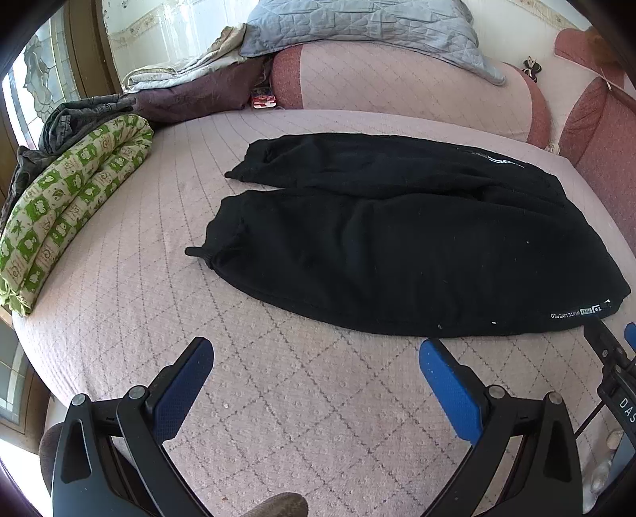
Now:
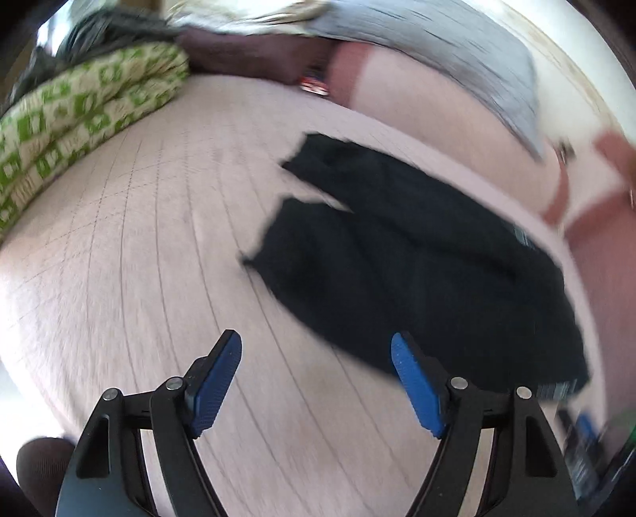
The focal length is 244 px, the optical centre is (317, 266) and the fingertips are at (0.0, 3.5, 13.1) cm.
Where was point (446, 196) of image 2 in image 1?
[389, 147]
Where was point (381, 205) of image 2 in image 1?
[314, 177]
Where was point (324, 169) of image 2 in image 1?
[260, 165]
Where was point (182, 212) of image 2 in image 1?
[156, 235]
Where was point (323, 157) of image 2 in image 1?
[260, 158]
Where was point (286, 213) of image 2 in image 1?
[224, 209]
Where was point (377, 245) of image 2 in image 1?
[306, 211]
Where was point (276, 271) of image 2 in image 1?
[213, 253]
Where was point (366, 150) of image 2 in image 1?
[304, 137]
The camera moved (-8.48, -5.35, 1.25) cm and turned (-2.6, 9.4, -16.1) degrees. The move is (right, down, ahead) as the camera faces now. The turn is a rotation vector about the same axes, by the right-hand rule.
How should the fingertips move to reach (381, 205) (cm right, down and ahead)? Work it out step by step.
In image 1: (314, 177)
Lens distortion: small
Without the rotation = (314, 177) rotated by (2.6, -9.4, 16.1) degrees = (301, 161)
Shift in x = 301 - 381 = -80 px
Pixels from centre = 301 - 317 = -16 px
Depth = (focal length * move right - pixels from centre * move ahead) / shift = (244 * (-8.48) - (-16) * 1.25) / (-80) = (-2069.12 - (-20)) / (-80) = -2049.12 / (-80) = 25.6 cm
Right of the camera: about 7.1 cm
Down from the camera: about -6.7 cm
Offset = (right, down, depth) - fingertips = (7.1, -6.7, 25.6) - (0.0, 3.5, 13.1) = (7.1, -10.2, 12.5) cm
Would the fingertips close on that exact spot? no
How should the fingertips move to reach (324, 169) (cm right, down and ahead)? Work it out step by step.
In image 1: (260, 165)
Lens distortion: small
Without the rotation = (260, 165) rotated by (2.6, -9.4, 16.1) degrees = (249, 128)
Shift in x = 249 - 324 = -75 px
Pixels from centre = 249 - 317 = -68 px
Depth = (focal length * move right - pixels from centre * move ahead) / shift = (244 * (-8.48) - (-68) * 1.25) / (-75) = (-2069.12 - (-85)) / (-75) = -1984.12 / (-75) = 26.5 cm
Right of the camera: about 0.9 cm
Down from the camera: about -11.1 cm
Offset = (right, down, depth) - fingertips = (0.9, -11.1, 26.5) - (0.0, 3.5, 13.1) = (0.9, -14.6, 13.4) cm
Would the fingertips close on that exact spot? no
